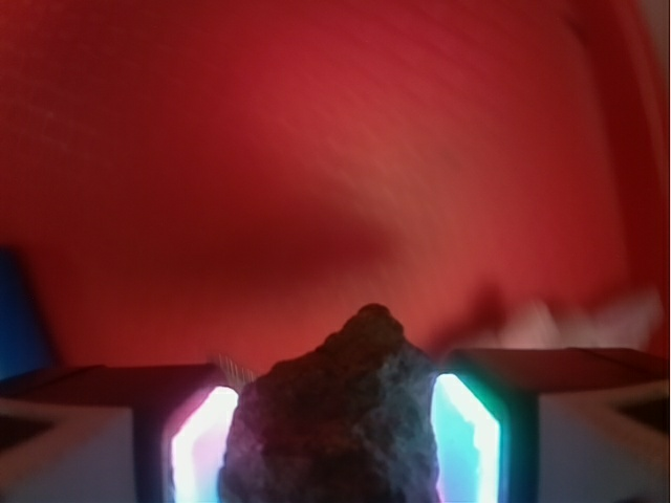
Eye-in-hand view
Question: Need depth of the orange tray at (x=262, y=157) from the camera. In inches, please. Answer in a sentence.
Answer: The camera sees the orange tray at (x=262, y=157) at a depth of 4.5 in.

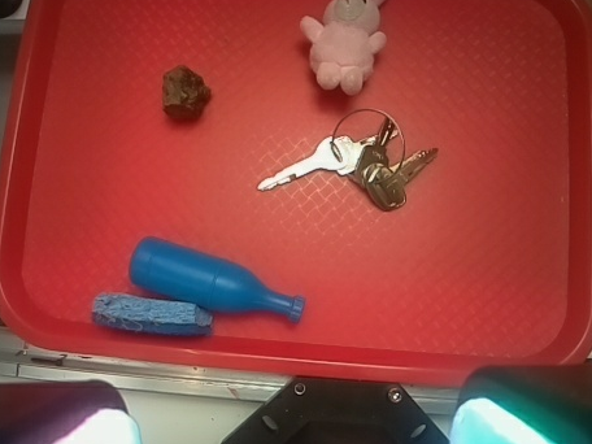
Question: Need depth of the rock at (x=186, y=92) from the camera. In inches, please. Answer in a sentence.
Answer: The camera sees the rock at (x=186, y=92) at a depth of 11.0 in.

